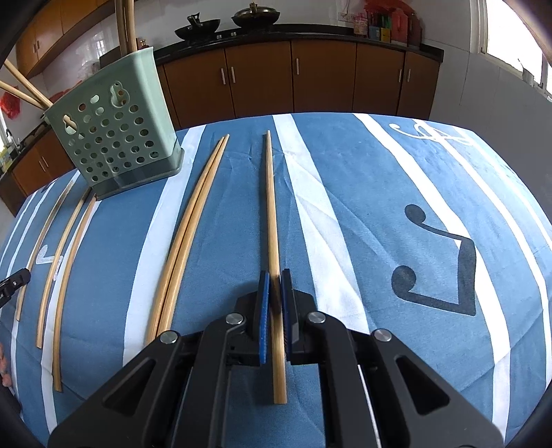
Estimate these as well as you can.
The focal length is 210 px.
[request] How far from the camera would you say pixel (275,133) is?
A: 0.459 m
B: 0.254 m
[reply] B
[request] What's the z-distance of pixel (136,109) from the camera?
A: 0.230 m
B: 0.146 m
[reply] B
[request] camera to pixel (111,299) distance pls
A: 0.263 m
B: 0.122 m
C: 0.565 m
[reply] B
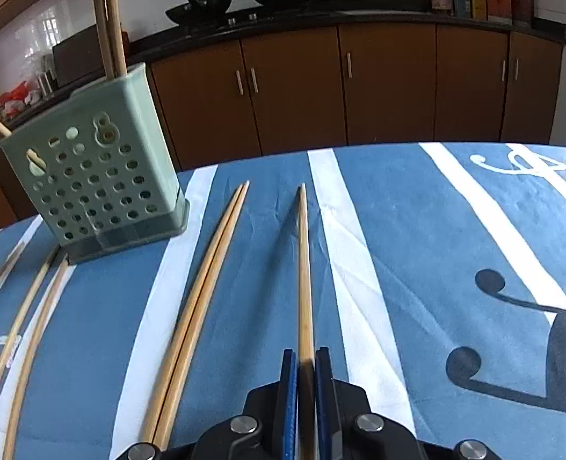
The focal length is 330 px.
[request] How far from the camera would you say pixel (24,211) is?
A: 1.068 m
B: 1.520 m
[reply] B
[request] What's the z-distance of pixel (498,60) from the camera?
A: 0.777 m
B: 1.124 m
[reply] B
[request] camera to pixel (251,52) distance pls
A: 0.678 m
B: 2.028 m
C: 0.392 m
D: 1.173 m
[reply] D
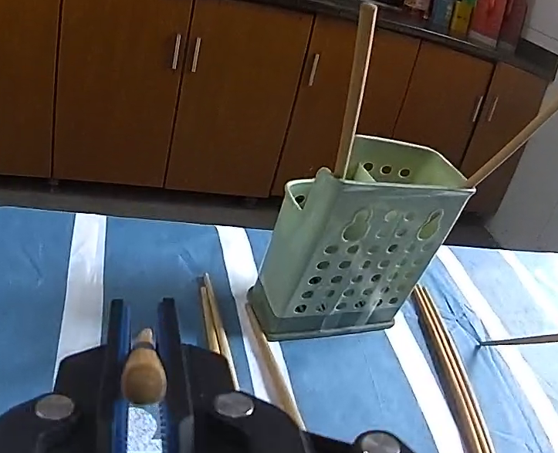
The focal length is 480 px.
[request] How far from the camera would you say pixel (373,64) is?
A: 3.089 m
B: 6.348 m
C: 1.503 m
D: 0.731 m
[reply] C
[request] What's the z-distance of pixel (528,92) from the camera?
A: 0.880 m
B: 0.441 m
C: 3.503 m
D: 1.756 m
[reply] D
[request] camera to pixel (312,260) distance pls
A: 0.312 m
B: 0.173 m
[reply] A
